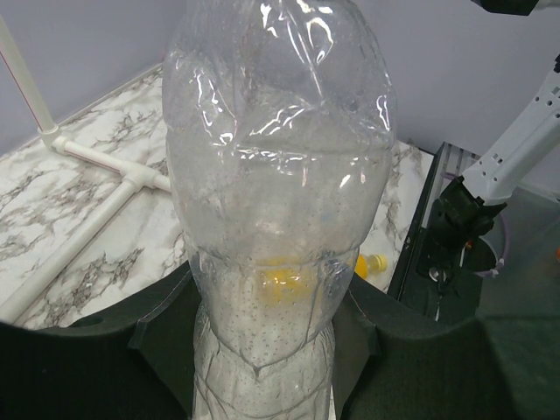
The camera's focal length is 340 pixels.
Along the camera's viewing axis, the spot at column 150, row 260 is 537 mm out.
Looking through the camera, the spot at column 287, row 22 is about 72 mm away.
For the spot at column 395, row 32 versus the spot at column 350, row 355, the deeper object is the spot at column 395, row 32.
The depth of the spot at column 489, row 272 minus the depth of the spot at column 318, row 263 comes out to 534 mm.
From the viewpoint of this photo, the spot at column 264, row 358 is 84 mm away.
